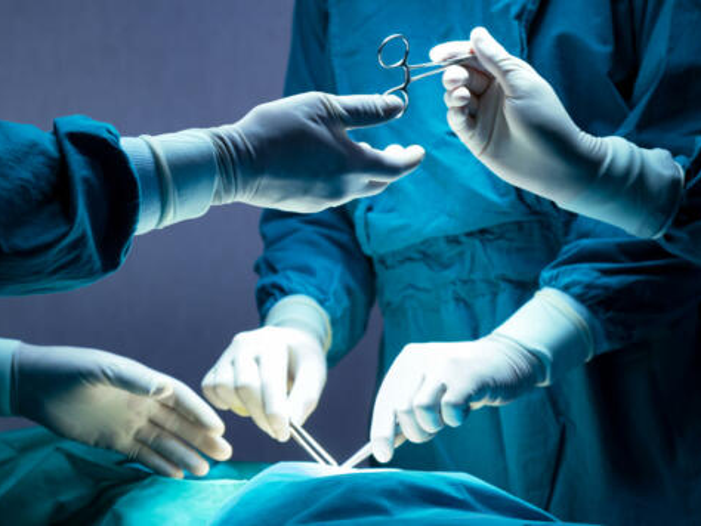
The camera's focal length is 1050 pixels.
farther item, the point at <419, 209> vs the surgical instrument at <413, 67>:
The point at <419, 209>.
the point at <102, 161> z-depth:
75.0 centimetres.
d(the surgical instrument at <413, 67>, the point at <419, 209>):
20.9 centimetres.
